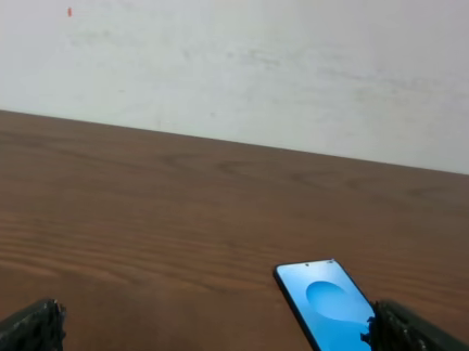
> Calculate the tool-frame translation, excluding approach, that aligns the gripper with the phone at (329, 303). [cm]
right: 10.3, down: 15.6
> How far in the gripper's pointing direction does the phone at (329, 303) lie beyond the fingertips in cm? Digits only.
17.2
